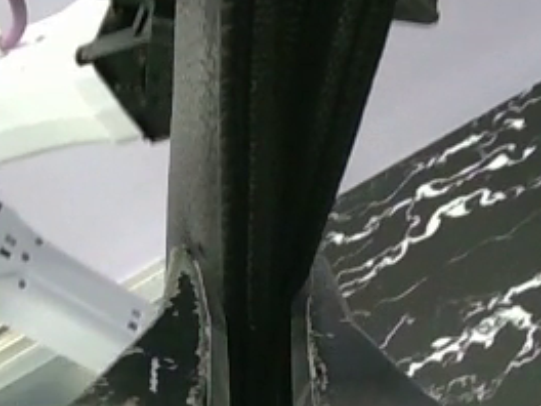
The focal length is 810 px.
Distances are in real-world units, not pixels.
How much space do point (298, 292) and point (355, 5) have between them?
0.043 metres

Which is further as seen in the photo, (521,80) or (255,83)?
(521,80)

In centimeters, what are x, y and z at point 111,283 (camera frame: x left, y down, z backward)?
(11.4, 5.7, -57.9)

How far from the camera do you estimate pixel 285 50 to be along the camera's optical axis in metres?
0.095

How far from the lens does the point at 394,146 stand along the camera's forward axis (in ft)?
2.798

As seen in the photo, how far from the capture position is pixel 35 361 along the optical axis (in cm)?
100.0

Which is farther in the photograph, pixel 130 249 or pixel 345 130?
pixel 130 249

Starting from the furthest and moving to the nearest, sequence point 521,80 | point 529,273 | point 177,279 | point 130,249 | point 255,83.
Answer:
point 130,249
point 521,80
point 529,273
point 177,279
point 255,83

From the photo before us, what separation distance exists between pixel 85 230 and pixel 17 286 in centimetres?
42.0

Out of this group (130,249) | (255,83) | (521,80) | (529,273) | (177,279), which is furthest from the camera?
(130,249)

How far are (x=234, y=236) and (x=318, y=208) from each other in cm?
1.2

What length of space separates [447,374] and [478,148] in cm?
24.4

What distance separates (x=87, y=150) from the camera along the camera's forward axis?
86.0 cm

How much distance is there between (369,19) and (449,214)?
68.8 cm

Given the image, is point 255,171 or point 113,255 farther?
point 113,255

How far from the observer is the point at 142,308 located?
594 millimetres

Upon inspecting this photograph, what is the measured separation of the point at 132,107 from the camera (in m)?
0.361

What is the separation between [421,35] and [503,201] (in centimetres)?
19.0

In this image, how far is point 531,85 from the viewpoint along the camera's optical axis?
2.641 feet

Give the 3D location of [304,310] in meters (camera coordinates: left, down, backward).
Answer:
(-0.005, 0.014, -0.110)

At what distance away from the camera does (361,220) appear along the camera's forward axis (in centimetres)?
82.6

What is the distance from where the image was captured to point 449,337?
2.229 ft

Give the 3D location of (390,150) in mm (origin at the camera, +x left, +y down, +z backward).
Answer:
(-128, -56, -854)
